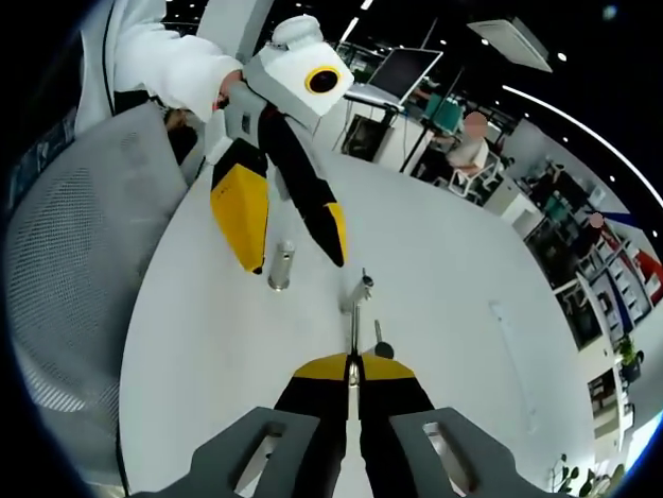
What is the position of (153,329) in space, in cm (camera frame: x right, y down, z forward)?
(-18.1, 7.9, 16.5)

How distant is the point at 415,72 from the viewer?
1.653ft

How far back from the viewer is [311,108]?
159mm

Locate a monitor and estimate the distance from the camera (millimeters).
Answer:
[405,68], 546 millimeters

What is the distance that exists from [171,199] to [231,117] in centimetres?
25.3

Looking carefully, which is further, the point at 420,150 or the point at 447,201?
the point at 420,150

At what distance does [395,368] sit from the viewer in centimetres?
8.8

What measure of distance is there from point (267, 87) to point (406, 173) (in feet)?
7.598

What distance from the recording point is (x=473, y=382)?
0.232m

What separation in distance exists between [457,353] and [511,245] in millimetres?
630

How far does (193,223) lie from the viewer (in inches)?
10.62

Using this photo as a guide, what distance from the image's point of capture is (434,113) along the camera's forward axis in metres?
1.435

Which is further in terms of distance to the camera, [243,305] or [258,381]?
[243,305]

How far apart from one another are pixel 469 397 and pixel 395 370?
0.251 m

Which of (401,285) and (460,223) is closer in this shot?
(401,285)

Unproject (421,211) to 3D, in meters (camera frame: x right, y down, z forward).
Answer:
(0.212, -0.089, 0.502)

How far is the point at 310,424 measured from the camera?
0.050 meters

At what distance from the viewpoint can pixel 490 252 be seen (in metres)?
0.514
